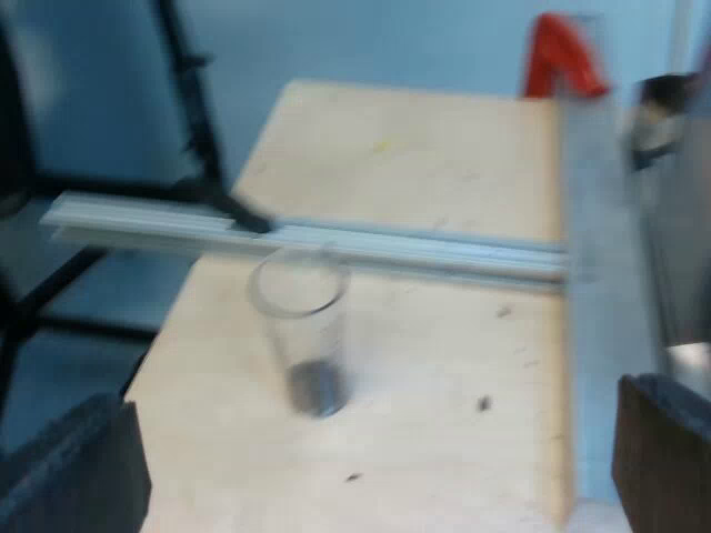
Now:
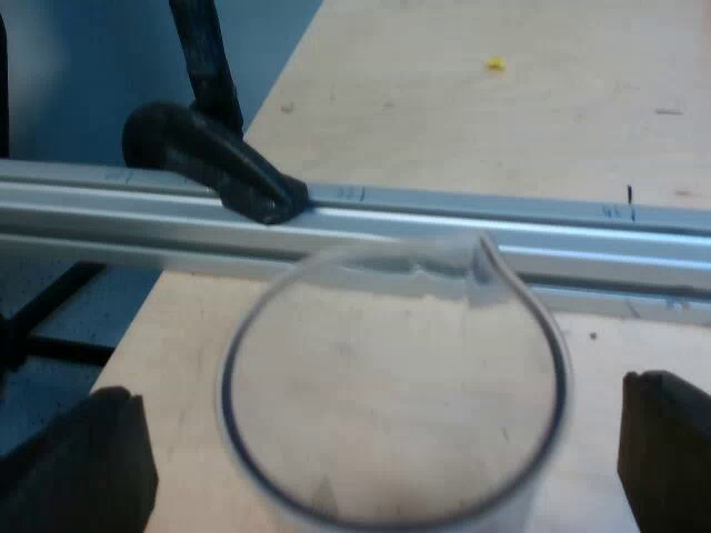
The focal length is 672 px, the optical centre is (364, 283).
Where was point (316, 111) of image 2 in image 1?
[278, 171]
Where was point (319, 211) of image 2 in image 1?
[279, 232]
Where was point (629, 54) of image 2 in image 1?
[459, 138]
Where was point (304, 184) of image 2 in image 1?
[272, 219]
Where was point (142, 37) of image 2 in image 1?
[133, 71]
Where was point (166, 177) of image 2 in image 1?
[200, 214]
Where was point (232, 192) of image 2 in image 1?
[236, 223]
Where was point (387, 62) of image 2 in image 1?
[320, 140]
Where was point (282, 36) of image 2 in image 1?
[251, 75]
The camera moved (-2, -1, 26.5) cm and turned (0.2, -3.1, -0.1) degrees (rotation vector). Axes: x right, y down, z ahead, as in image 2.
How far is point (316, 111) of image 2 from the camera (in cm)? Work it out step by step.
In image 1: (278, 171)
Lens distortion: small
Without the rotation = (278, 171) rotated by (-0.2, 3.1, 0.1) degrees = (315, 174)
Disparity in y = 174 − 111 = 63 px
Pixels from centre = 174 − 283 = -109 px
Depth = (focal length × move down − pixels from centre × move ahead) / disparity = (672 × (-1) − (-109) × 26.5) / 63 = (-672 − (-2888.5)) / 63 = 2216.5 / 63 = 35.2 cm
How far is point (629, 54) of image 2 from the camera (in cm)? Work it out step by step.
In image 1: (459, 138)
Lens distortion: small
Without the rotation = (459, 138) rotated by (-0.2, 3.1, 0.1) degrees = (497, 139)
Disparity in x = 497 − 629 = -132 px
Pixels from centre = 497 − 364 = 133 px
Depth = (focal length × move right − pixels from centre × move ahead) / disparity = (672 × (-2) − 133 × 26.5) / (-132) = (-1344 − 3524.5) / (-132) = -4868.5 / (-132) = 36.9 cm
